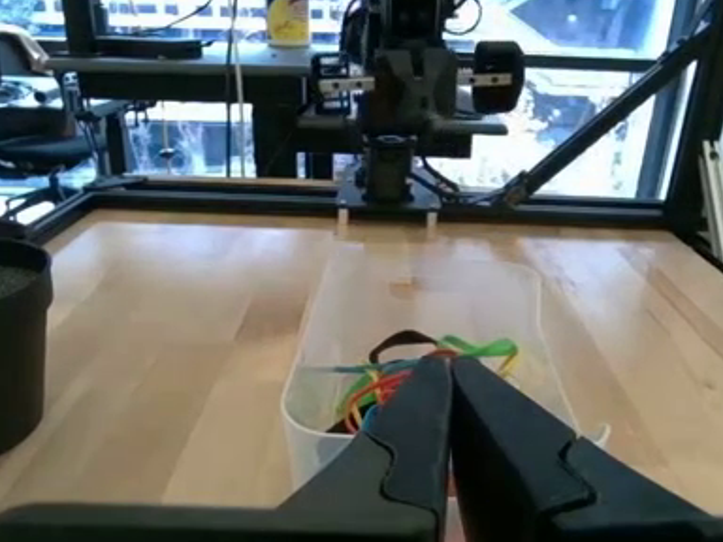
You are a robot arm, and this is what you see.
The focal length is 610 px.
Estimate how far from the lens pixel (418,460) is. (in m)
0.07

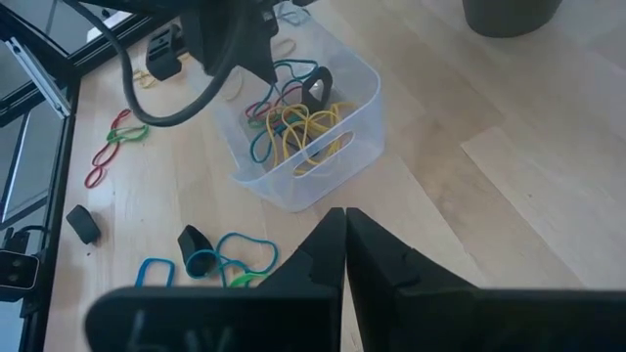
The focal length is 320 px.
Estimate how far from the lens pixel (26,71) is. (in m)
0.56

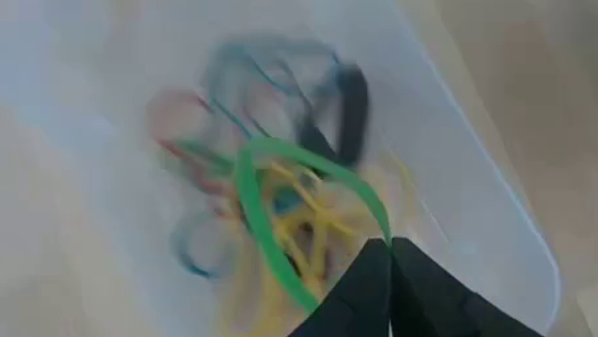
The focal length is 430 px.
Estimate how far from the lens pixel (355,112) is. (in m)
0.23

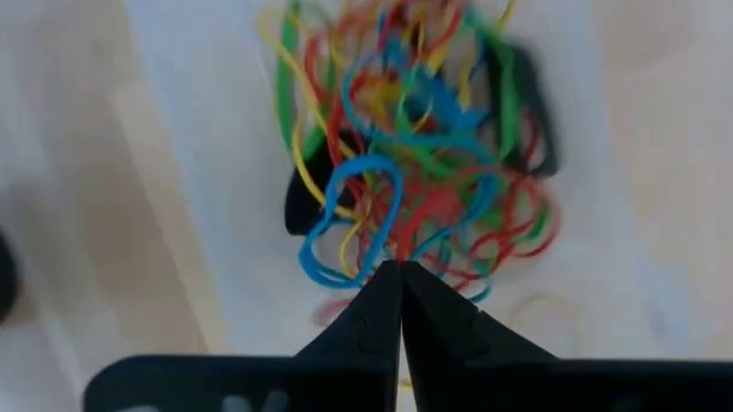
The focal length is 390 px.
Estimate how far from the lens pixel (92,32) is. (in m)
0.20

